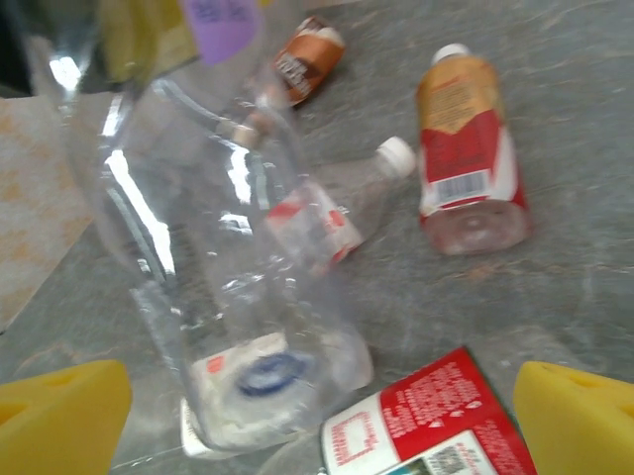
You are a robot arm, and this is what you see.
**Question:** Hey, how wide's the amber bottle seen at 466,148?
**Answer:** Around 58 mm.

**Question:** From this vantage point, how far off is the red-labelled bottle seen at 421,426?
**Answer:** Around 178 mm.

